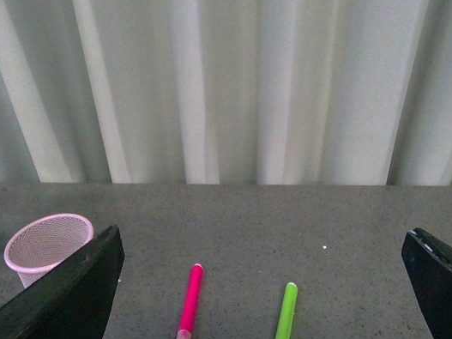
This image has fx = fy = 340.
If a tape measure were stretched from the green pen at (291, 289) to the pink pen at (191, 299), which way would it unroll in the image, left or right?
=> Left.
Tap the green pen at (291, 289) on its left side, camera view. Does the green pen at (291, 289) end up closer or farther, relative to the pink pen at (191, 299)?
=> Farther.
